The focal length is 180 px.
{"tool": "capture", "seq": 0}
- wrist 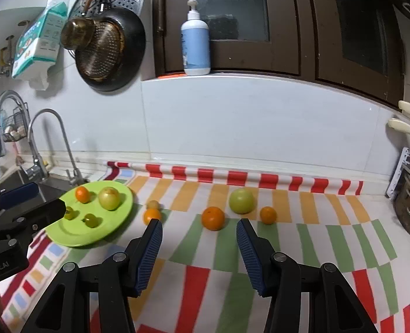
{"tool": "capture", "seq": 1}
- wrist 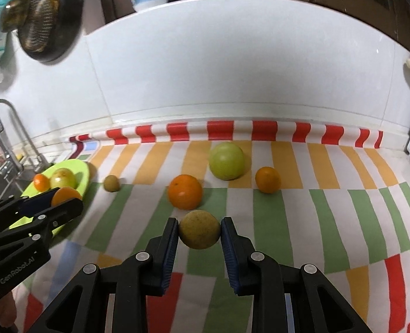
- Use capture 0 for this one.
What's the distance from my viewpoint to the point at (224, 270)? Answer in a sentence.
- The estimated depth of the point at (224, 270) from the camera is 22.9 centimetres.
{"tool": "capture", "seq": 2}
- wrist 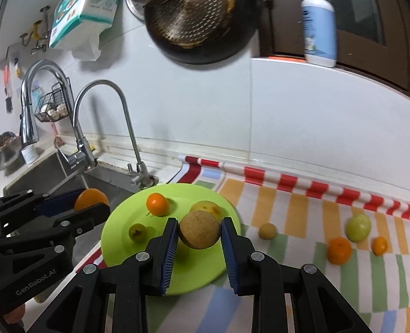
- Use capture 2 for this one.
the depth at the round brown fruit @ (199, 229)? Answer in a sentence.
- The distance from the camera to the round brown fruit @ (199, 229) comes out to 10.4 centimetres.
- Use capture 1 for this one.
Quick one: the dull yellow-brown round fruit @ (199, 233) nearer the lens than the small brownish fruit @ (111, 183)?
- yes
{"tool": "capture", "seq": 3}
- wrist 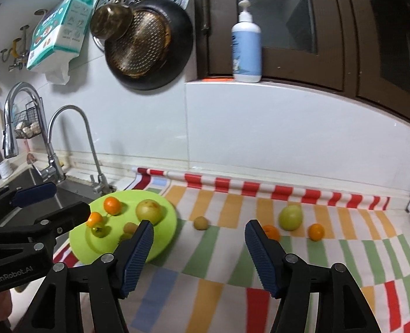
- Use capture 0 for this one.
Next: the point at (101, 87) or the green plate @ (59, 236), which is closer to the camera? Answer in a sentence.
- In the comparison between the point at (101, 87) and the green plate @ (59, 236), the closer to the camera is the green plate @ (59, 236).
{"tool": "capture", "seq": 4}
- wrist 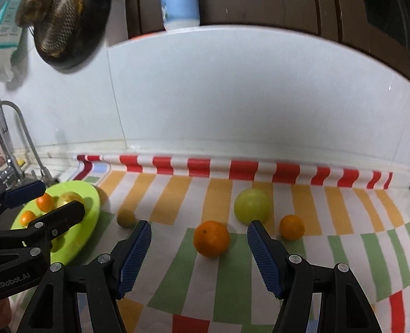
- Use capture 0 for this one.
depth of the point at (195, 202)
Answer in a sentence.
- The point at (195, 202) has a depth from the camera of 37.0 centimetres.
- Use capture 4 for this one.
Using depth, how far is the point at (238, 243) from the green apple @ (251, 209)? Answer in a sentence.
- Taking depth into account, the point at (238, 243) and the green apple @ (251, 209) are 4.5 centimetres apart.
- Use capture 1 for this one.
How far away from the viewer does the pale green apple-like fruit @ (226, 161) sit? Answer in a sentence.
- The pale green apple-like fruit @ (226, 161) appears at a camera distance of 22.2 centimetres.
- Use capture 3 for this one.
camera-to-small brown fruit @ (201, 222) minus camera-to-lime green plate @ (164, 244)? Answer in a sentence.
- The small brown fruit @ (201, 222) is more remote from the camera than the lime green plate @ (164, 244) by 4.8 centimetres.
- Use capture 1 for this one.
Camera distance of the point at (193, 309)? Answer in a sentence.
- The range from the camera to the point at (193, 309) is 12.4 centimetres.
